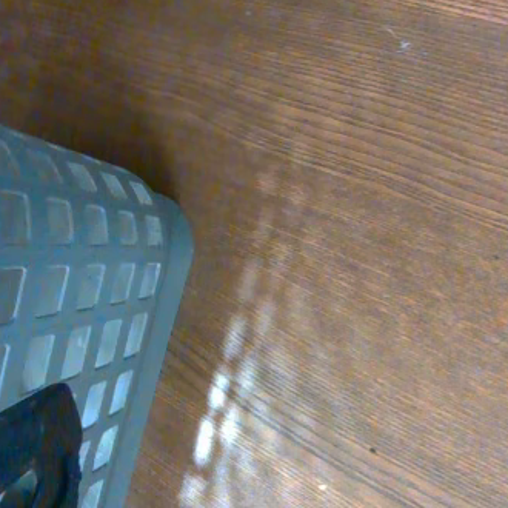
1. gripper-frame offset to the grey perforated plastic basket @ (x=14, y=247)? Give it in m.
0.127 left / 0.021 down / 0.106 forward
